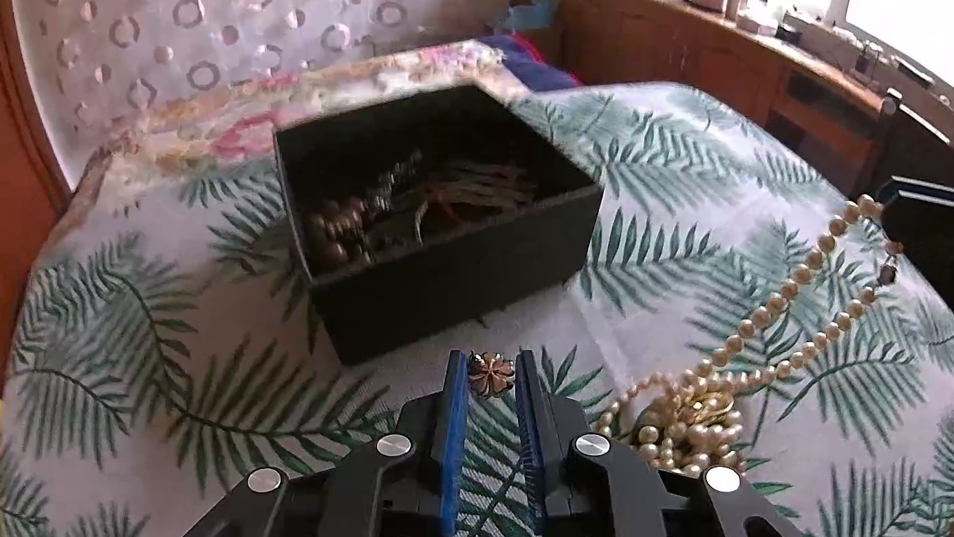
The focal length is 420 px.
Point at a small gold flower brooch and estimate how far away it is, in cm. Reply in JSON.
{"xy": [492, 374], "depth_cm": 12.5}
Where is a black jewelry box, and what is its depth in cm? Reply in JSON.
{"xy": [452, 266], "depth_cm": 15.9}
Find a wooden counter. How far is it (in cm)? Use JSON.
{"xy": [734, 59], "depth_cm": 108.2}
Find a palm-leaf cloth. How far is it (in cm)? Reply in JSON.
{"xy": [150, 383], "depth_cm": 15.1}
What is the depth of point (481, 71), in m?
1.17
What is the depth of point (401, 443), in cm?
7.8
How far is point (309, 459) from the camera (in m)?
0.14
